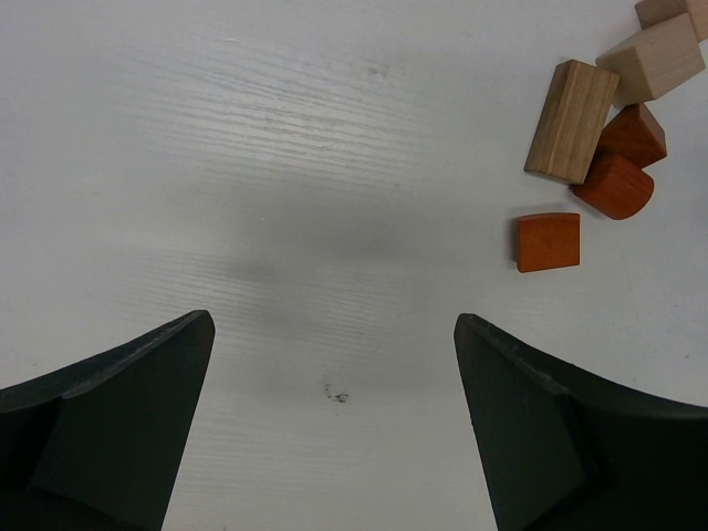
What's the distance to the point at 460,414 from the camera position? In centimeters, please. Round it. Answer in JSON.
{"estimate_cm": 28}

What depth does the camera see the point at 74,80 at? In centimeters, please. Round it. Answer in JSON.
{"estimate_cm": 21}

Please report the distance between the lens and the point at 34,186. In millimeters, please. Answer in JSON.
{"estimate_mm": 217}

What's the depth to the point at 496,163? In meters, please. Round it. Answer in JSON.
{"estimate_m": 0.24}

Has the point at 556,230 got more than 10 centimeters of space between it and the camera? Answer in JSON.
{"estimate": true}

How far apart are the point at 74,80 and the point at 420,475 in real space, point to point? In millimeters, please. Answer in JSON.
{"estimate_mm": 300}

